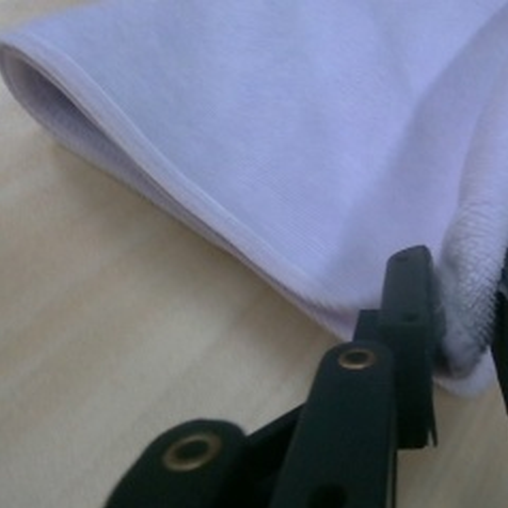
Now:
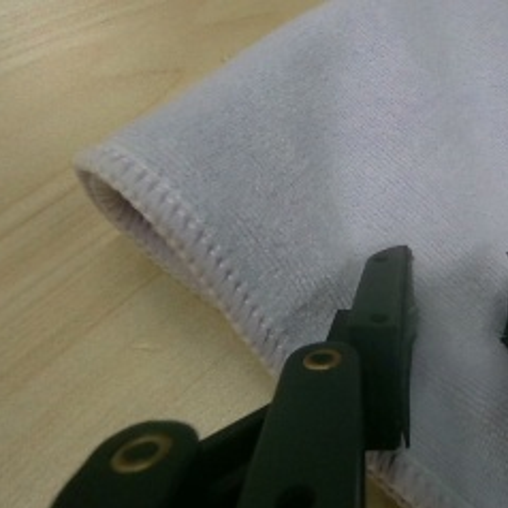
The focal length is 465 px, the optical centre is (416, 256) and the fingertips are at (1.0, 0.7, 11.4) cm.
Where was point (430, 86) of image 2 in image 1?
[282, 24]
